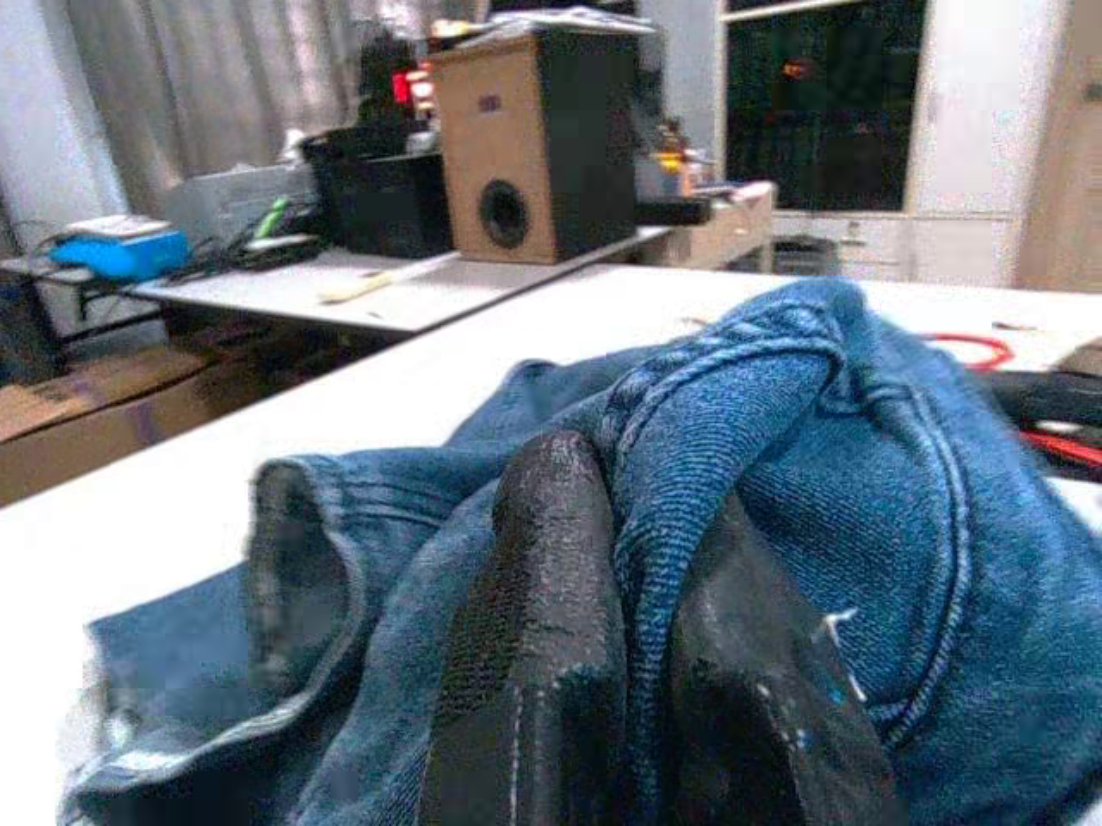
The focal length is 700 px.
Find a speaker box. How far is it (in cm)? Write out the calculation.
Position in the image: (534, 107)
Edge pixels: (534, 33), (534, 262)
Apparent size = 262 - 33 = 229 px
Real size ≈ 31.6 cm
Depth = focal length * real size / apparent size = 700 * 31.6 / 229 = 96.6 cm
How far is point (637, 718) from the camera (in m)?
0.063
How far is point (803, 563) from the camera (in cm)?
8.4
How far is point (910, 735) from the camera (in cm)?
8.1
